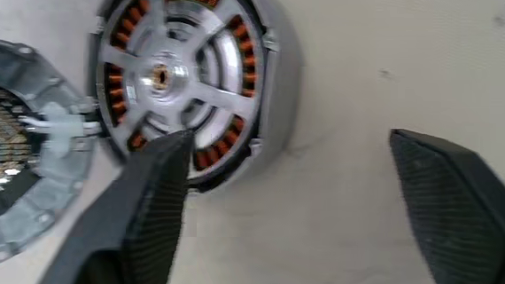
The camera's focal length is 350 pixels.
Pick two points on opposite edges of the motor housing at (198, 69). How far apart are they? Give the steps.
Actual span ≈ 8.1 cm
Opposite edges: (102, 28), (295, 112)
Apparent span = √((295 − 102)² + (112 − 28)²) = 210 px
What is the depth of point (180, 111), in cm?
12.8
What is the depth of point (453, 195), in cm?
7.1
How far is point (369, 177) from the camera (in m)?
0.115
